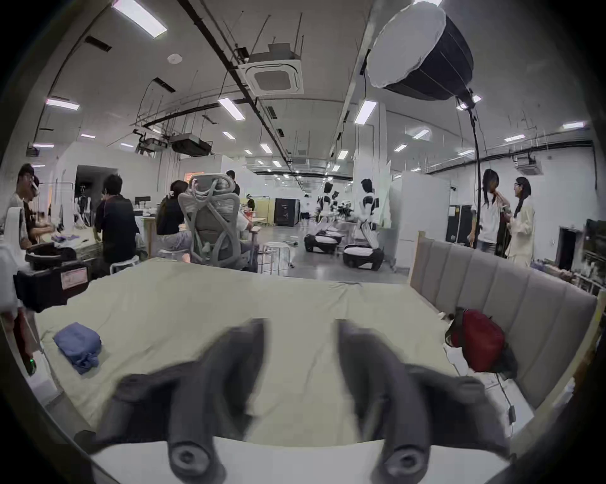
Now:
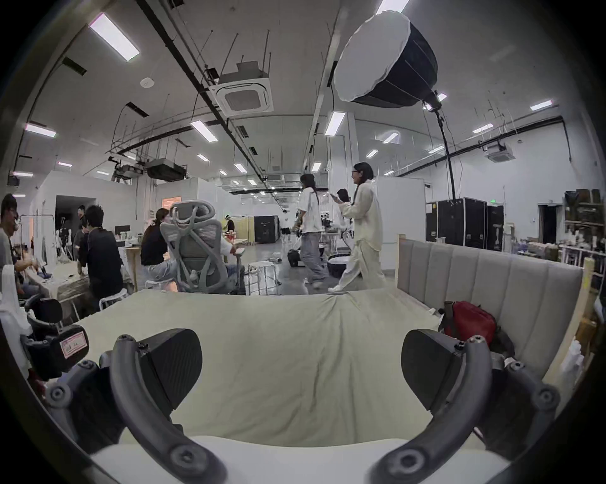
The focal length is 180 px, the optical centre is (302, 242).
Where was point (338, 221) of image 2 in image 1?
[359, 211]
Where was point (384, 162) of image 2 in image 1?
[412, 158]
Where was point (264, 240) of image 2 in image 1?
[283, 222]
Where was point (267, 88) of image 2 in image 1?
[298, 70]
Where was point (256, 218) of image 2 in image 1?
[277, 200]
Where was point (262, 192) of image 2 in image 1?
[286, 175]
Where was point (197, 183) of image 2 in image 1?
[221, 160]
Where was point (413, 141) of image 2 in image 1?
[443, 141]
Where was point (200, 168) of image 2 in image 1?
[225, 145]
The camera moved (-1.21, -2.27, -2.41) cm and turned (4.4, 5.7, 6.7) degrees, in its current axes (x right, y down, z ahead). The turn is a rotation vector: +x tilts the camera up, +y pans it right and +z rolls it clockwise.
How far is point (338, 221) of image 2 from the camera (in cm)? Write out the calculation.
Same point in image 1: (359, 211)
Lens distortion: small
With the camera's turn undone = (359, 211) rotated by (-4.4, -5.7, -6.7) degrees = (336, 220)
Disparity in x = 336 - 338 = -2 px, too small to triangulate
Depth by eye ≈ 302.3 cm
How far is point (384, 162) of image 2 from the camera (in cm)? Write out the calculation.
Same point in image 1: (412, 158)
Lens distortion: too large to triangulate
Depth by eye ≈ 690.3 cm
